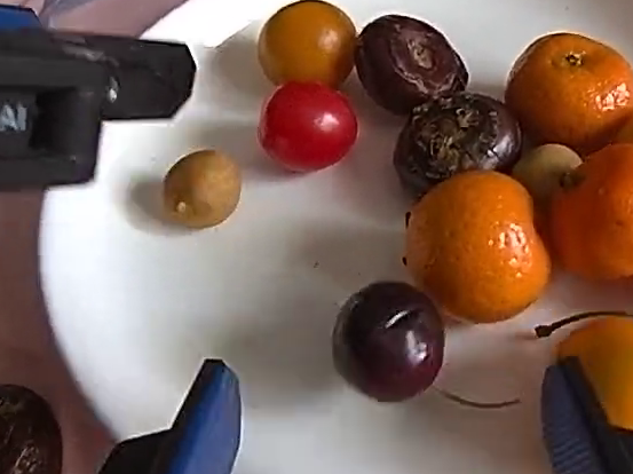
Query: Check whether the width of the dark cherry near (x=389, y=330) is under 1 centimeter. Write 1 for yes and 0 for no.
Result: 0
